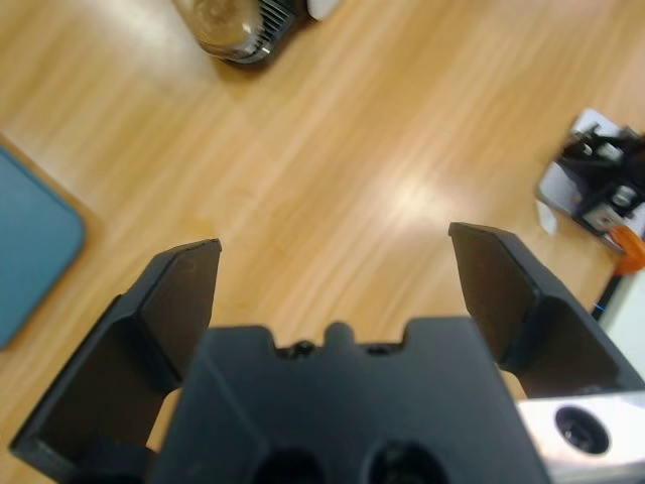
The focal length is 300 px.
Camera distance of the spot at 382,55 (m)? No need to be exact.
I'd say 0.30 m.
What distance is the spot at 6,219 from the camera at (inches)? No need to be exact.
11 in.
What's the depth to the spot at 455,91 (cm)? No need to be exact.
Somewhere near 30 cm.
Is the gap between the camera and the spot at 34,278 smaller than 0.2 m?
no
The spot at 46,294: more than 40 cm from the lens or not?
no
